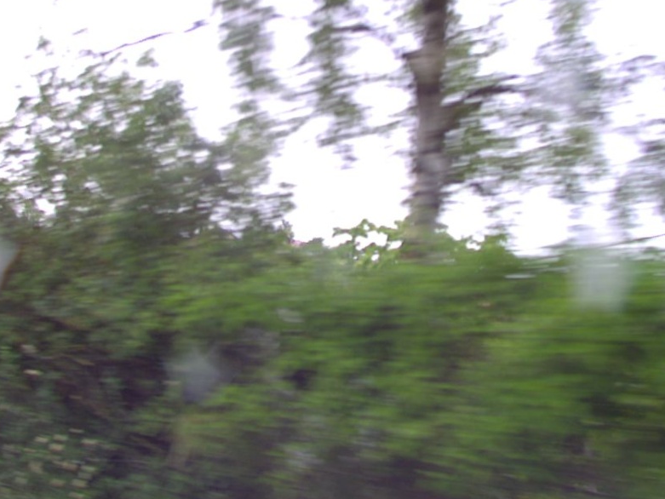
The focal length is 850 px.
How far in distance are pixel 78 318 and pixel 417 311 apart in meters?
2.65

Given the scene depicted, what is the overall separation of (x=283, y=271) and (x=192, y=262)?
0.82m

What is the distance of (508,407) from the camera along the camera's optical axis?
3.13m

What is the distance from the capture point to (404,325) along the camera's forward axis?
364 centimetres

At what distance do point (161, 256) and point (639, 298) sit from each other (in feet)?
8.64

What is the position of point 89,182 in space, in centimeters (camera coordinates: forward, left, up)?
(616, 178, 47)

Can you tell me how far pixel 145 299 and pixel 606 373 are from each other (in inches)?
104

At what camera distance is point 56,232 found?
18.9 ft

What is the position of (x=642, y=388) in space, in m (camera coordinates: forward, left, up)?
(2.88, -1.03, -0.46)

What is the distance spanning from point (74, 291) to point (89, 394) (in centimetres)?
63

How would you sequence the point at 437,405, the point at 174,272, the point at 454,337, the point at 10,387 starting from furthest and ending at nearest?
the point at 10,387, the point at 174,272, the point at 437,405, the point at 454,337

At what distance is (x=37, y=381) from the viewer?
17.4ft

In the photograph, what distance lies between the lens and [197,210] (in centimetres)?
477

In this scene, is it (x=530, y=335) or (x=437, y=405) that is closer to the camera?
(x=530, y=335)

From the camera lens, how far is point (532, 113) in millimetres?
5013

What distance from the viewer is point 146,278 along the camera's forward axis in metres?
4.93

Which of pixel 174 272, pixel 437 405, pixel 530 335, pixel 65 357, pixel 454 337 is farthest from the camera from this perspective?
pixel 65 357

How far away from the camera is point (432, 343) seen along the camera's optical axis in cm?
335

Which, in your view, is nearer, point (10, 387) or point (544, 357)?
point (544, 357)

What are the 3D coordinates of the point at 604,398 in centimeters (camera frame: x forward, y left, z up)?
(279, -88, -47)

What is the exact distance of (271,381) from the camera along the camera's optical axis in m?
3.95

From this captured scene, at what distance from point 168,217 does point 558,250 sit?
2483 millimetres

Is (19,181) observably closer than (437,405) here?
No
